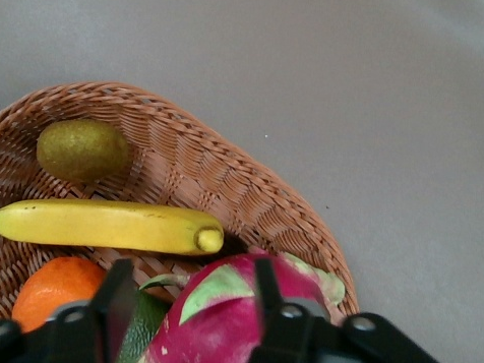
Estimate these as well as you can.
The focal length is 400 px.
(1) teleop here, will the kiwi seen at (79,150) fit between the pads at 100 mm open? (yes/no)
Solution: yes
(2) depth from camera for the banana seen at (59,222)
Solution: ~308 mm
